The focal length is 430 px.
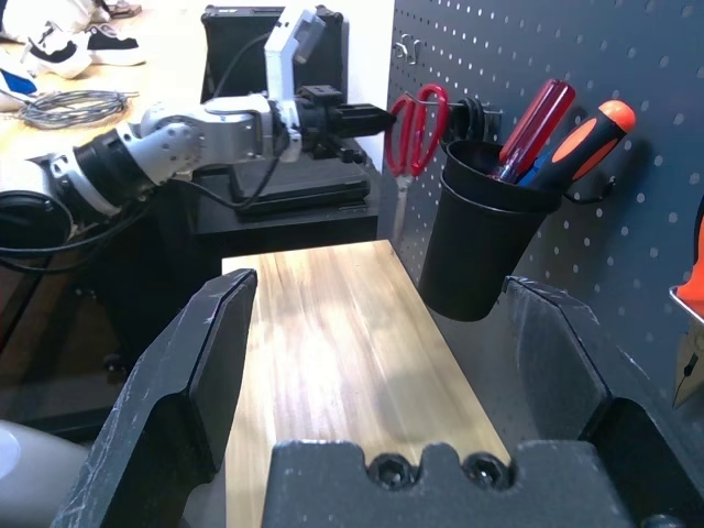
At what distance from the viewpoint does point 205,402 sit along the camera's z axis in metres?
0.083

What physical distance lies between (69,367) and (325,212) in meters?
0.888

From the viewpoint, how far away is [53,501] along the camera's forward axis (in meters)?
0.401

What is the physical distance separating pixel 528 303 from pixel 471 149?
9.32 inches

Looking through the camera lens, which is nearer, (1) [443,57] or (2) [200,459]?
(2) [200,459]

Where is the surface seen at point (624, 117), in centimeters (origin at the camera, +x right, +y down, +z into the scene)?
(15.6, -8.2, 23.9)

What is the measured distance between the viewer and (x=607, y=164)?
0.935ft

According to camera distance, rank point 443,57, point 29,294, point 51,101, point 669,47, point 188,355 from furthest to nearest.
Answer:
point 29,294, point 51,101, point 443,57, point 669,47, point 188,355

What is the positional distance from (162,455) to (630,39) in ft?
1.055

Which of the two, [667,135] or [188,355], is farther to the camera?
[667,135]

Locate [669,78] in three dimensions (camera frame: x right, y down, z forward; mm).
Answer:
(180, -103, 237)

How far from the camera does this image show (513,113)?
38.0cm

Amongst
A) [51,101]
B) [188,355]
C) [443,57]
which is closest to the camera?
[188,355]

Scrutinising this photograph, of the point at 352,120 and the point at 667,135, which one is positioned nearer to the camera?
the point at 667,135

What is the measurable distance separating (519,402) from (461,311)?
0.555 feet

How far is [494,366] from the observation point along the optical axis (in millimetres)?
468

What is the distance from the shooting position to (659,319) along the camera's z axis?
26.2 centimetres

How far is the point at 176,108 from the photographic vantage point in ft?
1.256

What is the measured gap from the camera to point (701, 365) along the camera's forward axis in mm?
217

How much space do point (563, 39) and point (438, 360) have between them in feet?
1.263

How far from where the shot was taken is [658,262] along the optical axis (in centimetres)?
25.7

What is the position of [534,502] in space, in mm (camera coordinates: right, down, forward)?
(23, 29, 53)

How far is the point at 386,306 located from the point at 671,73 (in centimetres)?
45.8
